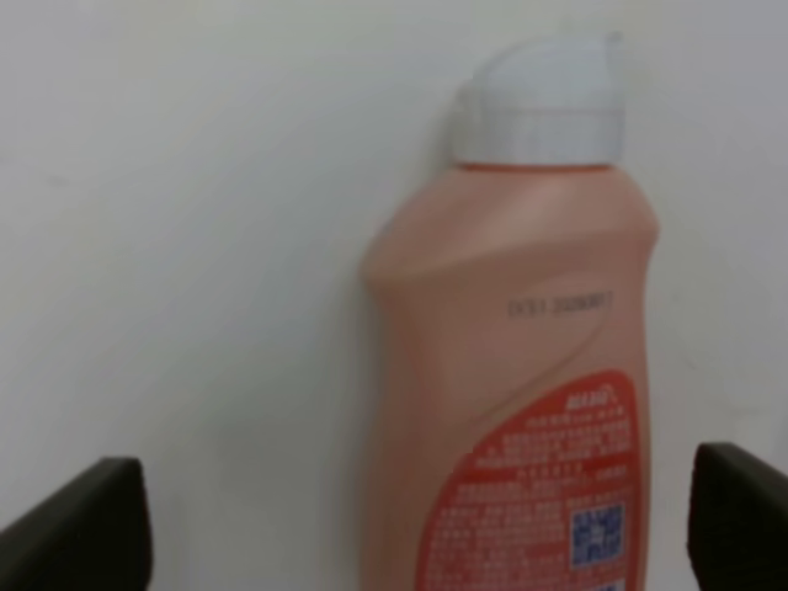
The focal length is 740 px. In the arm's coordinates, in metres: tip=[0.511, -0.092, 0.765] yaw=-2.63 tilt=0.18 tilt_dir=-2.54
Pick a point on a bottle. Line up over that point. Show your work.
Bottle: at (510, 467)
Spot straight below the gripper: (412, 466)
Offset right in the image ≈ 0.016 m
Offset up in the image ≈ 0.001 m
Image right, in the arm's axes = (cos(yaw), sin(yaw)) = (cos(-2.63), sin(-2.63)) = (-0.872, -0.490)
Image up, in the arm's axes = (-sin(yaw), cos(yaw)) = (0.490, -0.872)
Move = offset right × image right + offset up × image up = 0.016 × (-0.872, -0.490) + 0.001 × (0.490, -0.872) = (-0.013, -0.009) m
Goal = tip + move = (0.511, -0.092) + (-0.013, -0.009) = (0.498, -0.101) m
Length of the move = √((-0.013)² + (-0.009)²) = 0.016 m
Lined up before the move (within 0.02 m)? 0.016 < 0.02, so yes
